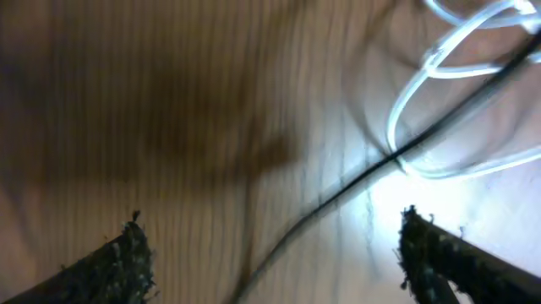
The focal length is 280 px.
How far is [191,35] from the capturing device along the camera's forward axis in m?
0.119

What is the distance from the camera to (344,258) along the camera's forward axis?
0.152 m

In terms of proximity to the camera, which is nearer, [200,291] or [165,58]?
[165,58]

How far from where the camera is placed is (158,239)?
0.138 meters

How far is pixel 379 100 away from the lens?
0.134 metres

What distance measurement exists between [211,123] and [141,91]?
3.4cm

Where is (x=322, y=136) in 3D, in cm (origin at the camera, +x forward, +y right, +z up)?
(13.5, 2.7, 0.7)

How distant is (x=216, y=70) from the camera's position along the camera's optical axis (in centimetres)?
12.3

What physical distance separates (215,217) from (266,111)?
0.059m

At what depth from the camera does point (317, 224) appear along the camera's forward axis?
0.477ft

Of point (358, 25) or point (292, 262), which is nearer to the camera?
point (358, 25)

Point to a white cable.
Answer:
[393, 127]

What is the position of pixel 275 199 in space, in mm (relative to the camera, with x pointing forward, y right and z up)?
(140, 4, -25)

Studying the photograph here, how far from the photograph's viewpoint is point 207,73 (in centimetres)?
12.3

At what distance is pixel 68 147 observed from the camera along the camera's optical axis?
12.4 cm

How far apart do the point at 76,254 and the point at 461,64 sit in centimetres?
21.3

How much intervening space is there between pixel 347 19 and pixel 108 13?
10.3 cm
